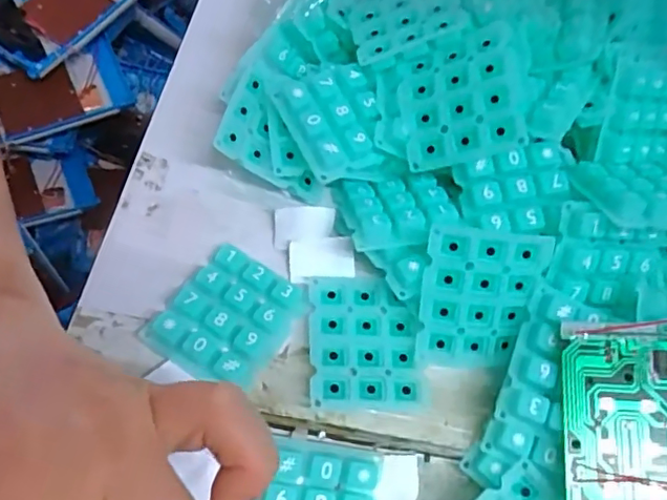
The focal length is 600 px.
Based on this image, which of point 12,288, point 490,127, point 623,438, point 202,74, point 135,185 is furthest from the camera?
point 202,74

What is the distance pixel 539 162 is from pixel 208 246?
0.154 metres

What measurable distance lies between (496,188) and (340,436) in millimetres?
127

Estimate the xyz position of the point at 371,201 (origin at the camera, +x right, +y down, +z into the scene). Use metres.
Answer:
(0.017, -0.022, 0.268)

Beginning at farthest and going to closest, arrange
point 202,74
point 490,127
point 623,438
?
point 202,74 → point 490,127 → point 623,438

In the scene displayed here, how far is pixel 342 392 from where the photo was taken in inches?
9.59

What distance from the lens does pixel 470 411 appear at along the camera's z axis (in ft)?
0.839

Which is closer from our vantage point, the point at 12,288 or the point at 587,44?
the point at 12,288

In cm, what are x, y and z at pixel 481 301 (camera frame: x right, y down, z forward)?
(6.2, 2.2, 24.8)

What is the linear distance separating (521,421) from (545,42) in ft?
0.548

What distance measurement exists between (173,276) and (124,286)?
0.021m

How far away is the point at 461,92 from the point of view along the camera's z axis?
259 millimetres

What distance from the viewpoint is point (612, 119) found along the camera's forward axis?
26.8 cm

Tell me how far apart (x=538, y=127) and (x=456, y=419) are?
0.130m

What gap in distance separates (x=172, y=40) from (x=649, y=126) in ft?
1.940

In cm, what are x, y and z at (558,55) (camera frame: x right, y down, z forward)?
(10.2, -8.8, 27.0)

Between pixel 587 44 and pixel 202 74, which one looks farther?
pixel 202 74

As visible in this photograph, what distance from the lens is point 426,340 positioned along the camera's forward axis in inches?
9.90

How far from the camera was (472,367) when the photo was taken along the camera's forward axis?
25.7 cm

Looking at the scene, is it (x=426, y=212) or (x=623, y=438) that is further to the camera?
(x=426, y=212)

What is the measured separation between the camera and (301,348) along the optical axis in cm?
25.7

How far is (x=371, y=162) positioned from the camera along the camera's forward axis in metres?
0.275

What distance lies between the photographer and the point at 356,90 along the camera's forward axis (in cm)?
27.7
